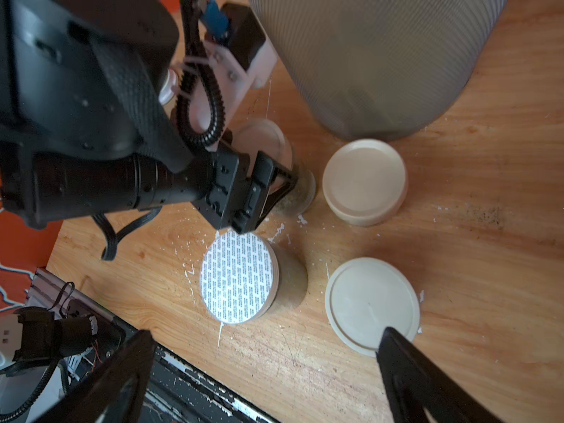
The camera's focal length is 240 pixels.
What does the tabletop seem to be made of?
The tabletop seems to be made of wood.
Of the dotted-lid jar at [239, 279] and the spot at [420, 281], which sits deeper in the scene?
the spot at [420, 281]
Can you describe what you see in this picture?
A black robot arm with a gripper reaches over a light brown surface holding a few round-lidded containers, pale round pieces and a large grey tapered object at the top.
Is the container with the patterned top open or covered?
It is covered by a round, light-coloured patterned lid.
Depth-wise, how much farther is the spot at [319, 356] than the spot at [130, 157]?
15.9 cm
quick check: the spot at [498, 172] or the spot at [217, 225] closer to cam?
the spot at [217, 225]
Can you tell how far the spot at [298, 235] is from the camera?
34.6 cm
